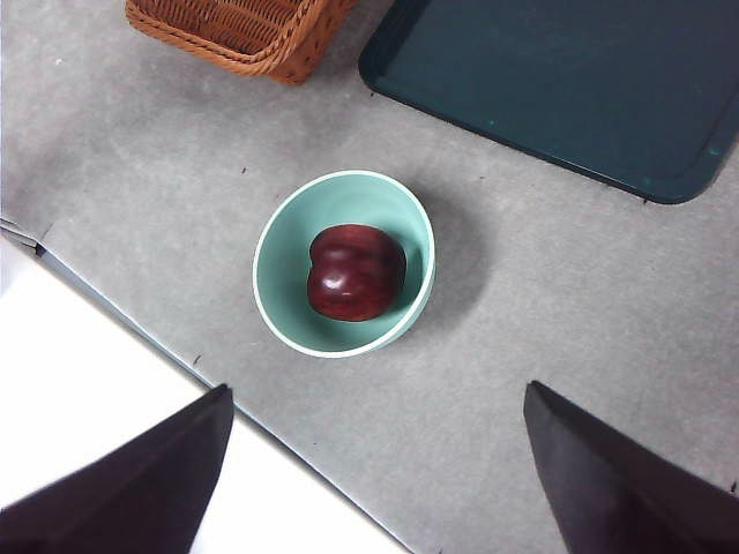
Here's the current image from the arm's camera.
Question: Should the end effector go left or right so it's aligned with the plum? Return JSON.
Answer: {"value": "left"}

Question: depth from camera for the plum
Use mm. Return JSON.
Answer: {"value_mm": 312}

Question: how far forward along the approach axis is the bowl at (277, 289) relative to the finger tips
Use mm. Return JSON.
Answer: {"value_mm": 217}

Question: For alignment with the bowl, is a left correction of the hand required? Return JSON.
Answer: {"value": true}

